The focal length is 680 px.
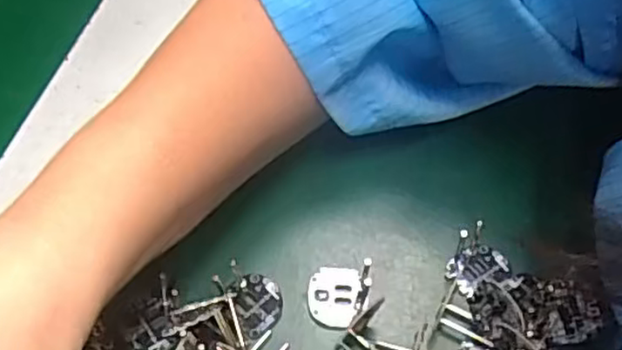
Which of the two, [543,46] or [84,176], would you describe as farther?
[543,46]

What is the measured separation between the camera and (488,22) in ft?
0.810

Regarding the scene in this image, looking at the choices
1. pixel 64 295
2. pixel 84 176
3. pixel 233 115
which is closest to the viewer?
pixel 64 295

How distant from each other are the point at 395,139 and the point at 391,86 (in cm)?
2.8

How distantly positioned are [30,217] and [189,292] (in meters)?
0.092

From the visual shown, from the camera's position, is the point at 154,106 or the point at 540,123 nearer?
the point at 154,106

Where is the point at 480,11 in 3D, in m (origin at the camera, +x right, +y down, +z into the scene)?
(0.060, -0.057, 0.245)

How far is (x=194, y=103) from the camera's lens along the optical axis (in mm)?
218

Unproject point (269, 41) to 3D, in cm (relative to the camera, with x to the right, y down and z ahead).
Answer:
(-1.4, -4.6, 23.9)

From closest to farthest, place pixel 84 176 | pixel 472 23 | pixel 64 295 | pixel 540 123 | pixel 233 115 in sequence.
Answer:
pixel 64 295, pixel 84 176, pixel 233 115, pixel 472 23, pixel 540 123

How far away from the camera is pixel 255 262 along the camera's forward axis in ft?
0.864

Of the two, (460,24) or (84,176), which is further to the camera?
(460,24)

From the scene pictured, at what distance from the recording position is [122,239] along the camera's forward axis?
0.620ft

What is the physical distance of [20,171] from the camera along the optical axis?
0.290 m

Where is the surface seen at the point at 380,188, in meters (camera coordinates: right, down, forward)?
(0.029, 0.006, 0.288)

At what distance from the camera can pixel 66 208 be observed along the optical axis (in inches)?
7.20

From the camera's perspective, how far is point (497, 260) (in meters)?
0.266

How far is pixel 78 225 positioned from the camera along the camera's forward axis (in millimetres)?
182

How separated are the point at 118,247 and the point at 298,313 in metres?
0.087

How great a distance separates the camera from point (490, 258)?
10.49 inches

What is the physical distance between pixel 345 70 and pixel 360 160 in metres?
0.051

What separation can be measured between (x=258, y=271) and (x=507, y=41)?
12.6cm

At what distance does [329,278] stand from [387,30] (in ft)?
0.307
